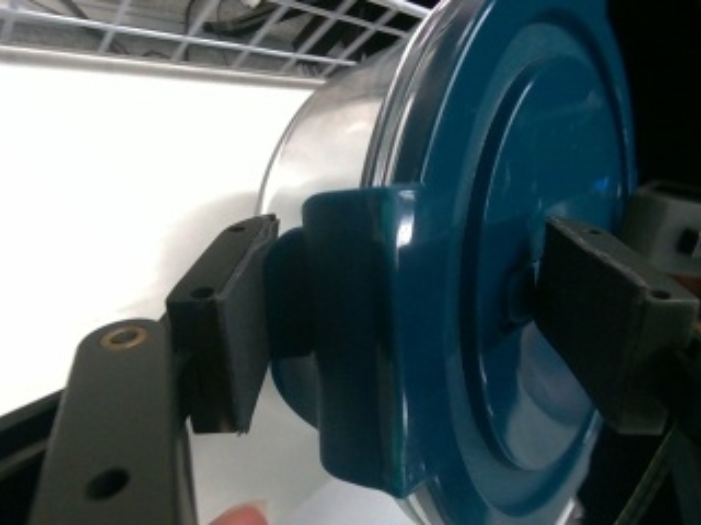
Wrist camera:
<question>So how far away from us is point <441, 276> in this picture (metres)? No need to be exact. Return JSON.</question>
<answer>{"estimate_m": 0.09}</answer>
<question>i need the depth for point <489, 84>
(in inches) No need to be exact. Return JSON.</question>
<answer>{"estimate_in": 4}</answer>
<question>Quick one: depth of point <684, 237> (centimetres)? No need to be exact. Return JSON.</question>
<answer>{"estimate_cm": 15}</answer>
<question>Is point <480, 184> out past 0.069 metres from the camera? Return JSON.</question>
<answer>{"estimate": true}</answer>
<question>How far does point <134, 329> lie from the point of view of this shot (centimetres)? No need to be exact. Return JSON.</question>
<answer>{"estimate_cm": 8}</answer>
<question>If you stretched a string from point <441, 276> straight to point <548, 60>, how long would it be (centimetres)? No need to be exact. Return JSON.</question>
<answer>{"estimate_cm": 7}</answer>
